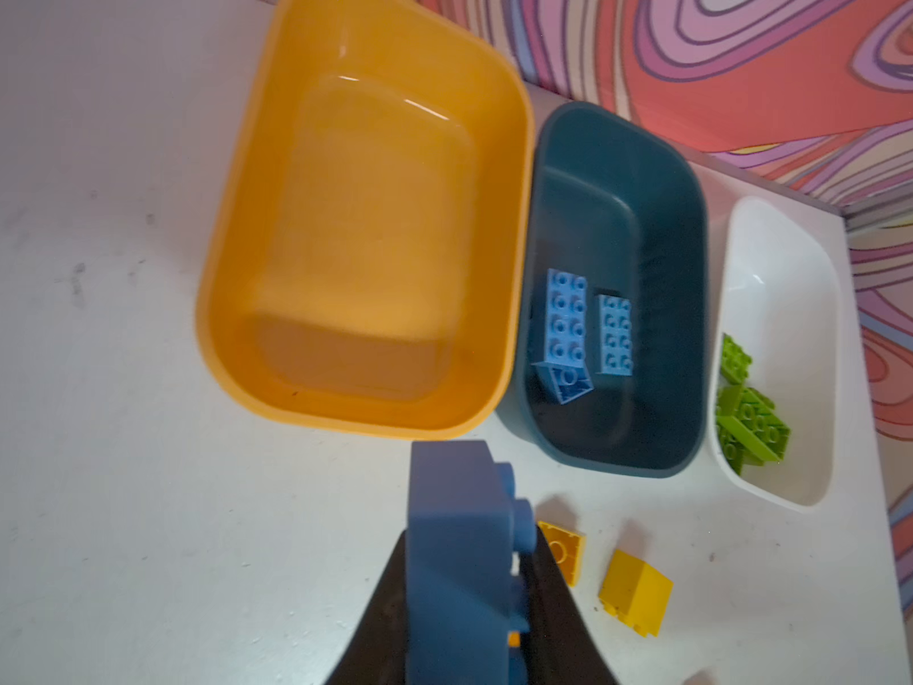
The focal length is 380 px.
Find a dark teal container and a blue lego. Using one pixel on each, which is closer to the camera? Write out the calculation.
Dark teal container: at (617, 215), depth ≈ 36.3 cm
Blue lego: at (469, 524), depth ≈ 6.8 cm
Compare the depths: 6.8 < 36.3
Closer: blue lego
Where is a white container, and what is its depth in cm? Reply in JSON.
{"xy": [777, 312], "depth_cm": 41.6}
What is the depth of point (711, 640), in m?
0.340
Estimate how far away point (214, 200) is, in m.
0.241
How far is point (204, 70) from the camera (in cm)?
25.0
